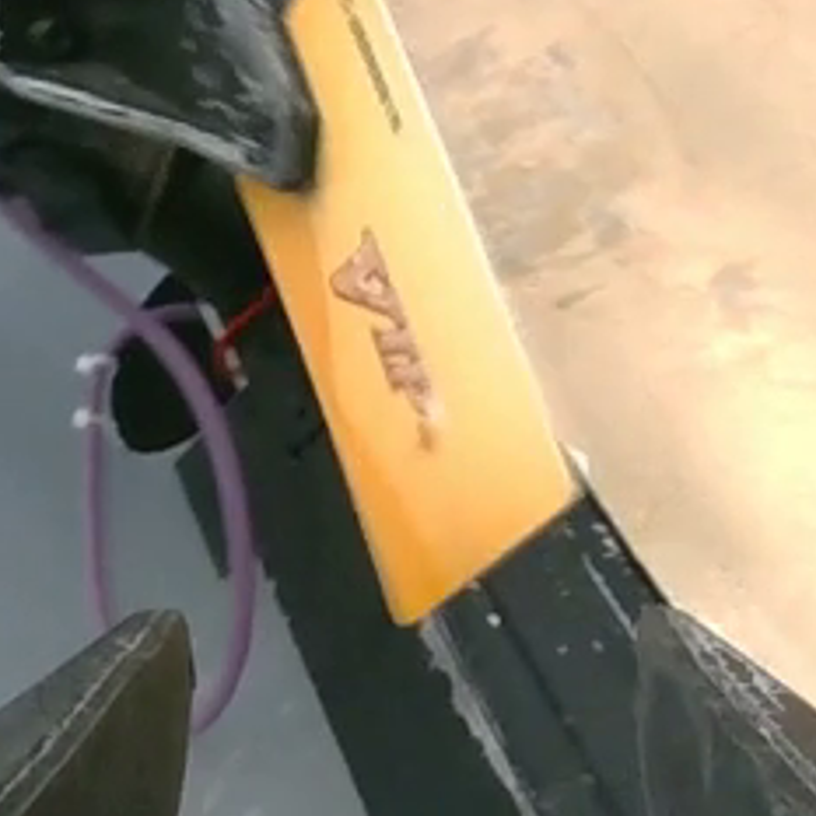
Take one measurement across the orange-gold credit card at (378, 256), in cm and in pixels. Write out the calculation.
Actual size: about 8.3 cm
Edges: (291, 11), (489, 565)
Size in pixels = sqrt((489 - 291)^2 + (565 - 11)^2) = 588 px
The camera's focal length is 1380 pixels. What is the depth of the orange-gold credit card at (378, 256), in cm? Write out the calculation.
Distance from the camera = focal length * actual size / size in pixels = 1380 * 8.3 / 588 = 19.5 cm
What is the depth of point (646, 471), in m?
0.405
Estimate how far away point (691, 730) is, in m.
0.122
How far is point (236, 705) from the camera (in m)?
0.469
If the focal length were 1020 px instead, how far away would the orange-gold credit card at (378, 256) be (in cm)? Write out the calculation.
Distance from the camera = focal length * actual size / size in pixels = 1020 * 8.3 / 588 = 14.4 cm
